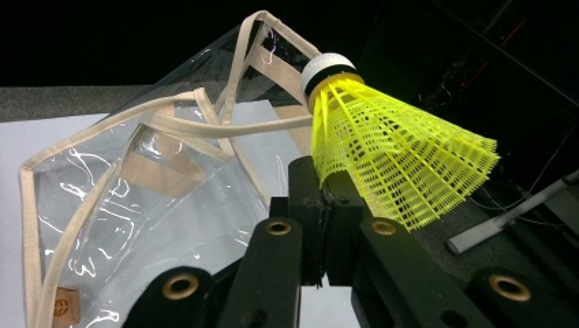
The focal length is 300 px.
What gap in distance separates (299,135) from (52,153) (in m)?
0.330

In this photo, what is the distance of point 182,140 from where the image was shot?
0.892 ft

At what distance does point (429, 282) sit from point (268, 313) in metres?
0.030

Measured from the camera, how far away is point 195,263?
1.033 ft

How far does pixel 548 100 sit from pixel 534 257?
1.010 m

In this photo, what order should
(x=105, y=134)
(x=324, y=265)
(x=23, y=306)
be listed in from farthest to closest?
(x=105, y=134)
(x=23, y=306)
(x=324, y=265)

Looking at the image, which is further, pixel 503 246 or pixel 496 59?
pixel 503 246

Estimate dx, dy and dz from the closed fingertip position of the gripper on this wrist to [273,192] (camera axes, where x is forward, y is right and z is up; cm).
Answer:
(29.3, -2.9, -3.2)

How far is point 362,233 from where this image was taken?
0.070 metres

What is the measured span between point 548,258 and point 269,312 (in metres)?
1.884

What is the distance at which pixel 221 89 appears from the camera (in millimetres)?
343

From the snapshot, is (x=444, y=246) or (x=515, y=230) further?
(x=515, y=230)

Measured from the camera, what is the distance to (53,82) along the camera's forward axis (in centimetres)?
114.7

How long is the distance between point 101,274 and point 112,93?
125.8 centimetres

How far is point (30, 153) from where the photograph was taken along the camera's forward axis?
34.0 centimetres

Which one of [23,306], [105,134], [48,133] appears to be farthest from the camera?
[48,133]

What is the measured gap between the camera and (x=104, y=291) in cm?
27.5

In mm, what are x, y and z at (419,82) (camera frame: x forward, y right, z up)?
(1529, 677, 418)

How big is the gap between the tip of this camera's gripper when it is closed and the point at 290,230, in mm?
44

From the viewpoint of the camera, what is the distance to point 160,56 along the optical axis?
1145 mm

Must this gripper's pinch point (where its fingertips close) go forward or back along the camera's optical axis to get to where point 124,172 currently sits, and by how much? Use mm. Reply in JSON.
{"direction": "forward", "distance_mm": 142}

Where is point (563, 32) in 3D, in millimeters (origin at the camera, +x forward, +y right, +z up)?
(1285, 1191, 571)

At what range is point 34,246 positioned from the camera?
0.277m

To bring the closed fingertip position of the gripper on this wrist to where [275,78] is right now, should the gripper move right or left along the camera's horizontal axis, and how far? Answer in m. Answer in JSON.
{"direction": "left", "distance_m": 0.024}

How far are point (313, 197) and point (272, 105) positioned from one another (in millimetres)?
470

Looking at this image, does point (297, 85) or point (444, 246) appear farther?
point (444, 246)

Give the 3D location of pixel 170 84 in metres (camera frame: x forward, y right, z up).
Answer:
(0.324, -0.130, 0.087)
